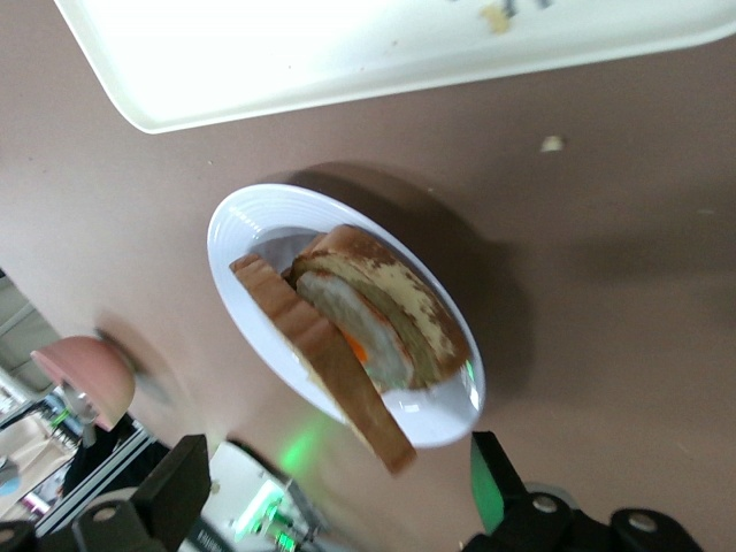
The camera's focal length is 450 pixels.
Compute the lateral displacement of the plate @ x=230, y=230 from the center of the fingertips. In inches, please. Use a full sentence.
Measured sideways from the fingers, the position of the plate @ x=230, y=230 is 3.2 in to the left.
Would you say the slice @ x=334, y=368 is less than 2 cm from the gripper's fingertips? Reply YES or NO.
NO.
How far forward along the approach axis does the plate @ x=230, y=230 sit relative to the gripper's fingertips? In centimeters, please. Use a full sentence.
The forward offset of the plate @ x=230, y=230 from the gripper's fingertips along the gripper's axis is 14.7 cm.
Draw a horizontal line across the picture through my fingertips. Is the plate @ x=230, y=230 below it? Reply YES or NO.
NO.
